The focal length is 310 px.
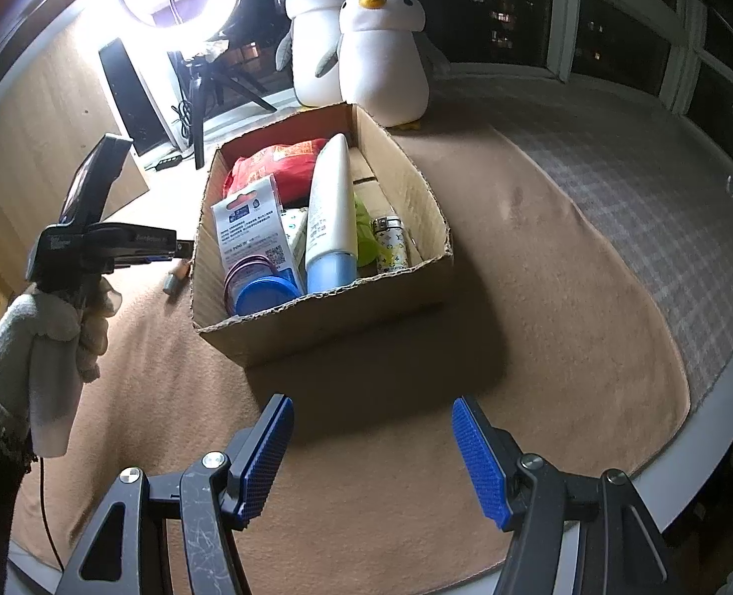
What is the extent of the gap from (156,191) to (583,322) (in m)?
0.607

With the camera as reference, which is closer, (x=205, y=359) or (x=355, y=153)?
(x=205, y=359)

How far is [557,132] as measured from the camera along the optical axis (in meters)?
0.366

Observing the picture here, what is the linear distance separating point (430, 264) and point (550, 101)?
1.893 ft

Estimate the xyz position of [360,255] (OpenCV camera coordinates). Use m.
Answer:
(-0.005, -0.031, 0.229)

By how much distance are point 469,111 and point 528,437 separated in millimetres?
458

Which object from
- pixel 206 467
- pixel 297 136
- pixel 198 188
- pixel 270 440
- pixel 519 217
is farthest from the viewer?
pixel 198 188

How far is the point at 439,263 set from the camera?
0.558 feet

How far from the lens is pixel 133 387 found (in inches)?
8.64

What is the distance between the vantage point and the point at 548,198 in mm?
278

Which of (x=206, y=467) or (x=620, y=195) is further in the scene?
(x=620, y=195)

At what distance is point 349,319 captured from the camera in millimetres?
193

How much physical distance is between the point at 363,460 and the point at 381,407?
0.121ft

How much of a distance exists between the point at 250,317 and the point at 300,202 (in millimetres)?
140

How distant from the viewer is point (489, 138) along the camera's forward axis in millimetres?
350

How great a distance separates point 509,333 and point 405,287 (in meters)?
0.091

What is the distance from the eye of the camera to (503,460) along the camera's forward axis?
0.070 meters

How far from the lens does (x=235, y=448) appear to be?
7.8 cm

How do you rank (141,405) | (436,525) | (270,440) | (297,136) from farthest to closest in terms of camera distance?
(297,136) > (141,405) > (436,525) > (270,440)

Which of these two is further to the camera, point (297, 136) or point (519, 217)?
point (297, 136)

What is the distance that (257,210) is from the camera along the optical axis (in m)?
0.219

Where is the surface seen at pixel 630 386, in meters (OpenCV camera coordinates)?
(0.206, 0.065, 0.165)

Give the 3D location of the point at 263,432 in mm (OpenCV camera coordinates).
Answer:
(-32, 42, 86)
